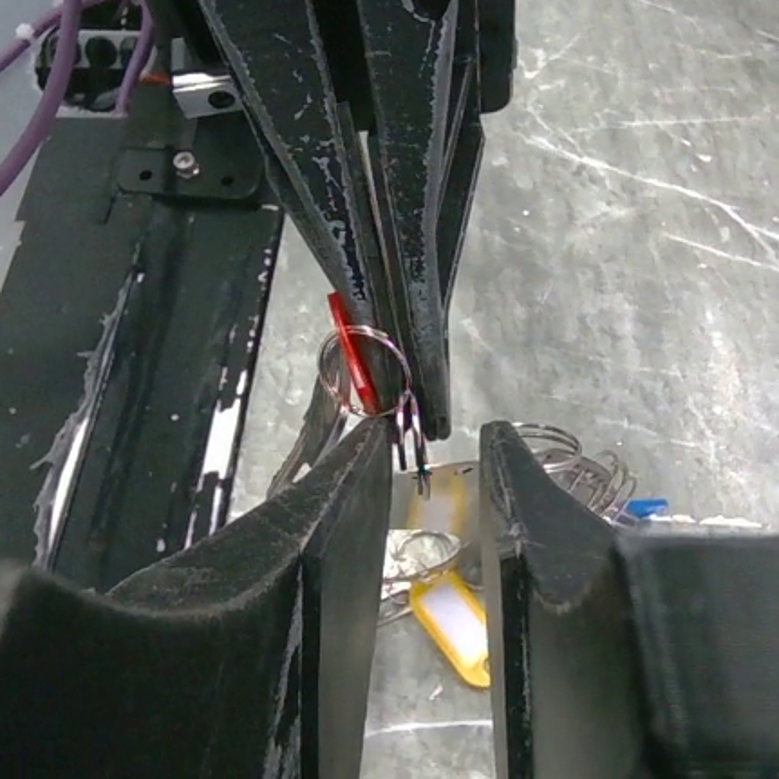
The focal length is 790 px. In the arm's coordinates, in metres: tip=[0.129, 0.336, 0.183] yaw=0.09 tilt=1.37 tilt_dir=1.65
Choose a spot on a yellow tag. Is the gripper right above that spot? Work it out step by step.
Yellow tag: pixel (454, 620)
Where the gripper would land: (435, 442)
Error right in the picture ≈ 0.006 m
Error up in the picture ≈ -0.007 m
Picture right, in the arm's axes = (cos(yaw), sin(yaw)) = (cos(0.09), sin(0.09)) = (0.996, 0.090)
Picture up, in the arm's axes = (-sin(yaw), cos(yaw)) = (-0.090, 0.996)
Move = error right * picture right + error up * picture up = 0.006 * (0.996, 0.090) + (-0.007) * (-0.090, 0.996) = (0.007, -0.006) m
Target = tip + move = (0.129, 0.336) + (0.007, -0.006) = (0.136, 0.330) m
Distance to move = sqrt(0.007^2 + (-0.006)^2) = 0.009 m
Lined up (within 0.02 m)? 0.009 < 0.02, so yes
